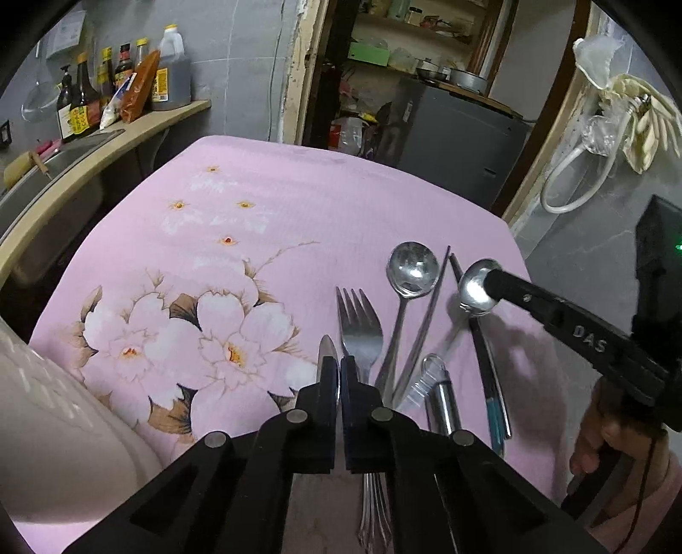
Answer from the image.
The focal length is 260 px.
Between pixel x=197, y=398 and pixel x=117, y=253, the one that lies farther from the camera is pixel x=117, y=253.
From the viewpoint of this photo, pixel x=511, y=282 is 14.7 centimeters away.
Between pixel x=138, y=387 and pixel x=188, y=248, the one that lies farther from the camera is pixel x=188, y=248.
The z-distance from the camera to pixel x=512, y=329 is 20.0 centimeters.
Pixel x=117, y=253 and pixel x=500, y=289 sit about 29.9 centimeters from each other.
From where the picture was taken, pixel x=500, y=289 is about 15.3 centimeters away.
